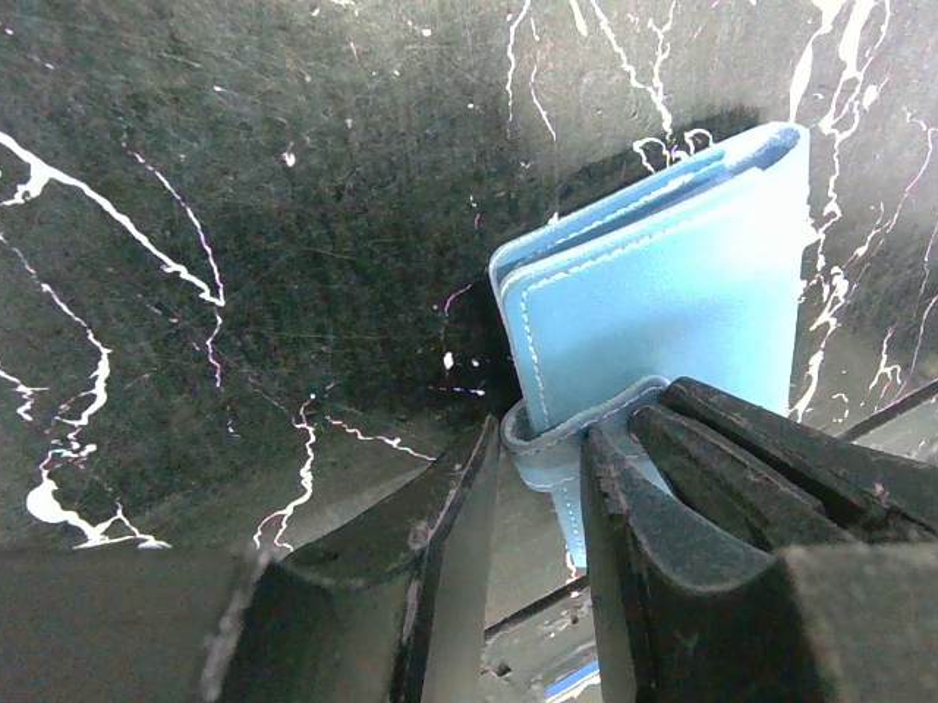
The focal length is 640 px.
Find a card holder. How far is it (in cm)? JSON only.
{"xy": [669, 293], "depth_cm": 13.1}
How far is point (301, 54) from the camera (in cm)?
8.9
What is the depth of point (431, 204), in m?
0.112
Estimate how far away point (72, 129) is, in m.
0.081
